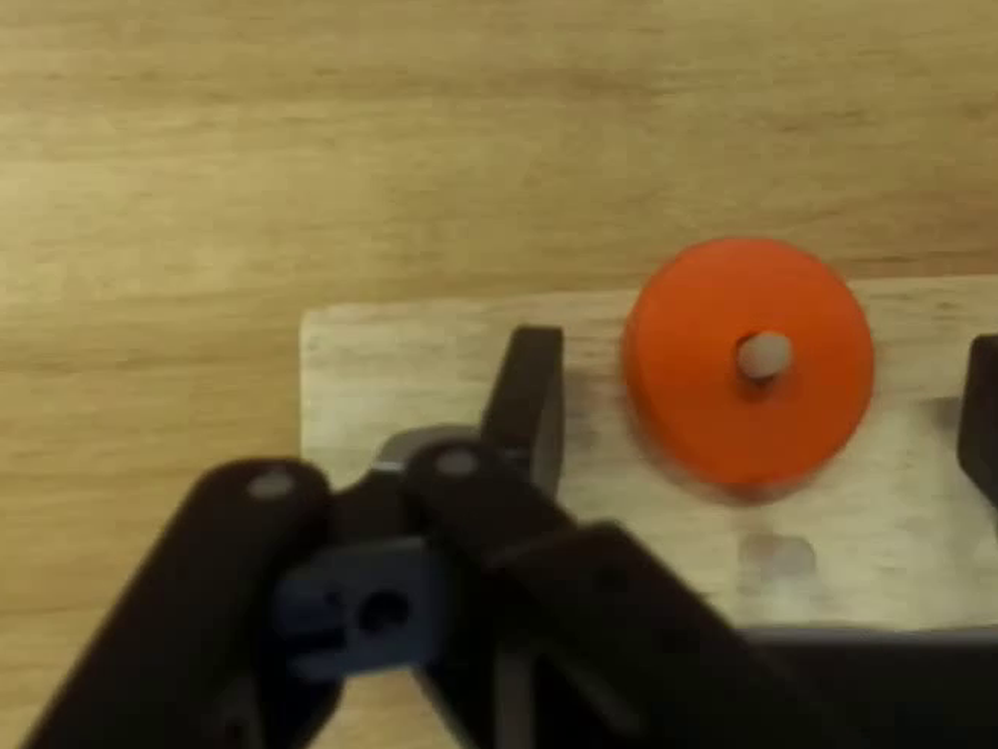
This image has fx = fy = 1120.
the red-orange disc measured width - 0.043 metres
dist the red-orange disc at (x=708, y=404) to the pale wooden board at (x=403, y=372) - 0.054 metres
